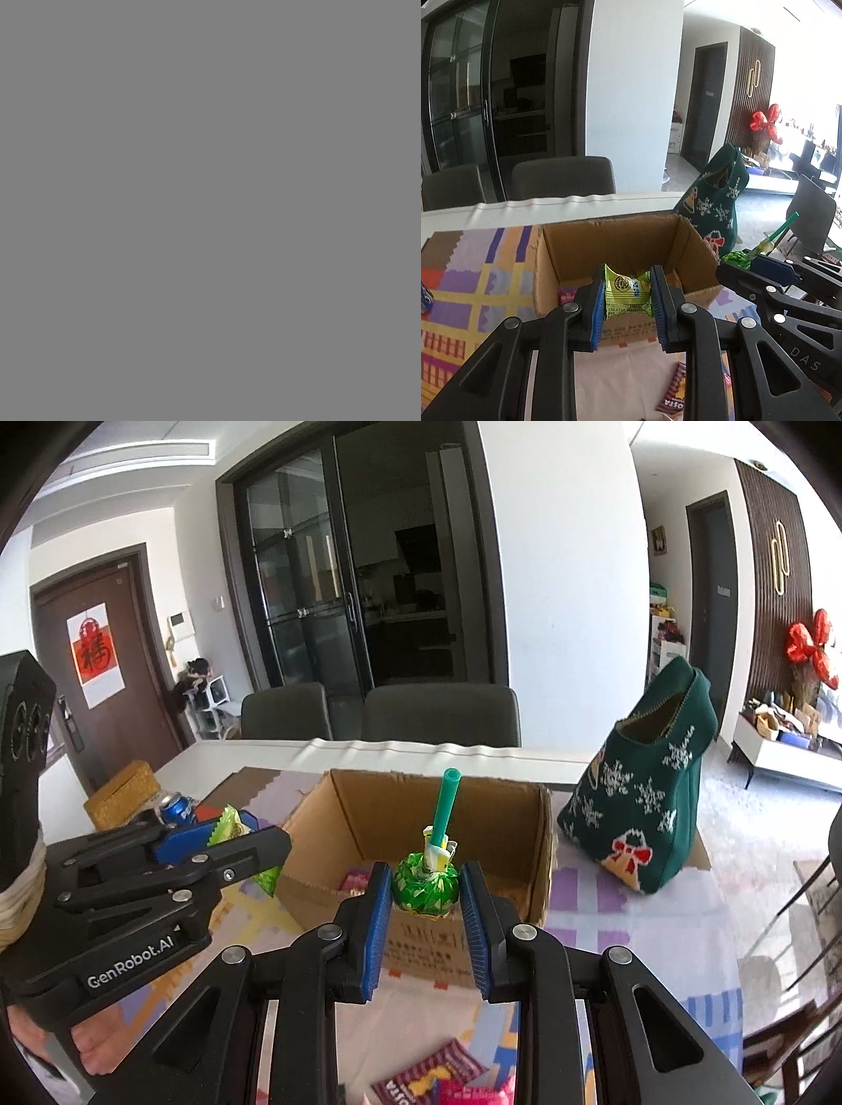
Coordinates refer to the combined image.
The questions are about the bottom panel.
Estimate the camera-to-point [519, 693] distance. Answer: roughly 1315 mm
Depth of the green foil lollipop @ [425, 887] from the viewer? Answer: roughly 104 mm
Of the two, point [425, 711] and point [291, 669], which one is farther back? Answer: point [291, 669]
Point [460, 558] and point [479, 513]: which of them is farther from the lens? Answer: point [460, 558]
